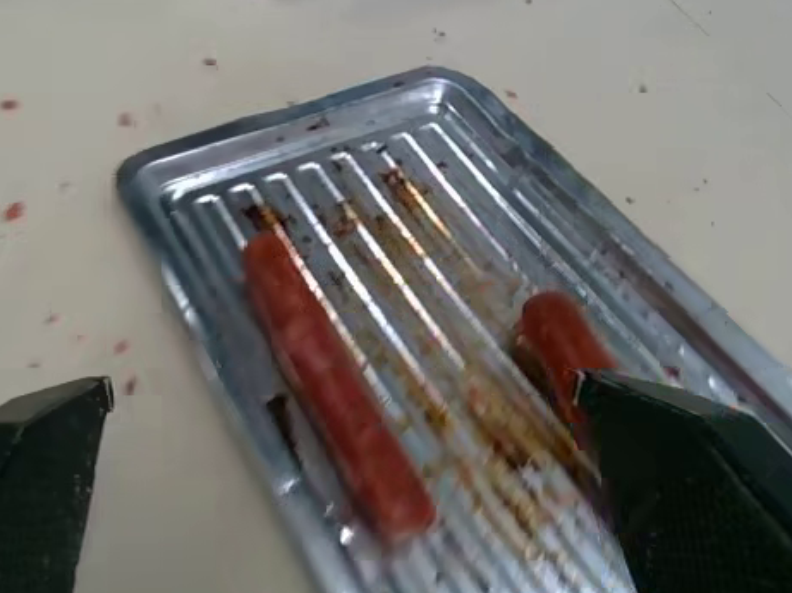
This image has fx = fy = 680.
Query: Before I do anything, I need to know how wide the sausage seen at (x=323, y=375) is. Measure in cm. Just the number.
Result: 1.9
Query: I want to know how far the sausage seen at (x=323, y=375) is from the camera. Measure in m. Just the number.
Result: 0.187
